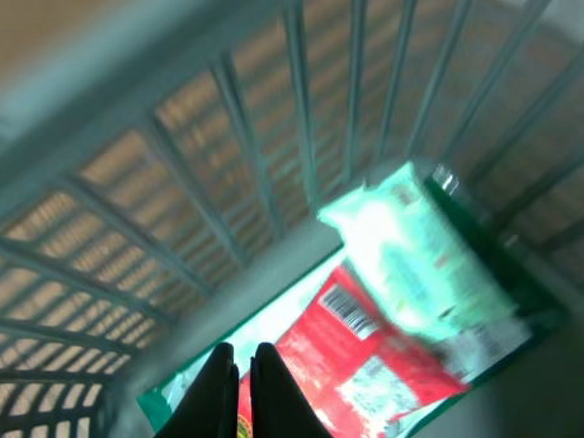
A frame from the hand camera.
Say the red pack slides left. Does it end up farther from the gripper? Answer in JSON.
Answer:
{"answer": false}
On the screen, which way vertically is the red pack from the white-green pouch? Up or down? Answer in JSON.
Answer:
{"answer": "down"}
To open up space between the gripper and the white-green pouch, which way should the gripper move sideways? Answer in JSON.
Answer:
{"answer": "left"}
